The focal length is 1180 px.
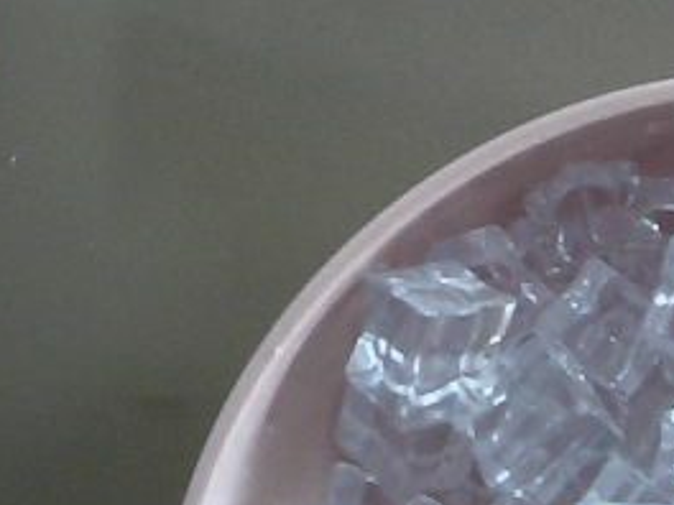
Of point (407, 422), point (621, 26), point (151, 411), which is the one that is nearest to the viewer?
point (407, 422)

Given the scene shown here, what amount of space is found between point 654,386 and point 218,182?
0.396ft

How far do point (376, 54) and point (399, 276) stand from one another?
0.085 meters

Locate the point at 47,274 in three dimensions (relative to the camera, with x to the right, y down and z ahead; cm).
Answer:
(-7.1, 0.5, 30.0)

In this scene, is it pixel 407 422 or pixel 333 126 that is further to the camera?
pixel 333 126

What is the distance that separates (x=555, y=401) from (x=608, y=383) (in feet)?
0.036

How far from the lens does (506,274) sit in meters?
0.234

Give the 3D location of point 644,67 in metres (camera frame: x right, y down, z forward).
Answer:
(0.075, -0.045, 0.281)

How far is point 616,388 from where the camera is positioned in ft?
0.750

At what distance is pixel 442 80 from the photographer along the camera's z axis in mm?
286

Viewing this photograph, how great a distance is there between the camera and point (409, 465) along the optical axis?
0.785ft

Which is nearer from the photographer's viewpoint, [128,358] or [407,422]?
[407,422]

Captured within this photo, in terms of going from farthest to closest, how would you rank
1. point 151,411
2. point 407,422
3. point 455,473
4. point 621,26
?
point 151,411 > point 621,26 > point 455,473 > point 407,422

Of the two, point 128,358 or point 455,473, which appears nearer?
point 455,473

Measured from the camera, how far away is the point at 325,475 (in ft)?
0.848

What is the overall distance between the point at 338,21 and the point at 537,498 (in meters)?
0.124

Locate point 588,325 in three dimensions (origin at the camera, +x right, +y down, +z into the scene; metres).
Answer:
(0.049, 0.014, 0.230)

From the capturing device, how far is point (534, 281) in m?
0.234

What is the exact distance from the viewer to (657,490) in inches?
8.84

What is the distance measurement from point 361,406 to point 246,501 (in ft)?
0.109

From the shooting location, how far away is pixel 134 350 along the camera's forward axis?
0.300m

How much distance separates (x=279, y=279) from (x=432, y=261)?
0.072 meters

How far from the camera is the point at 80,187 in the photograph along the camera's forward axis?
0.297 metres
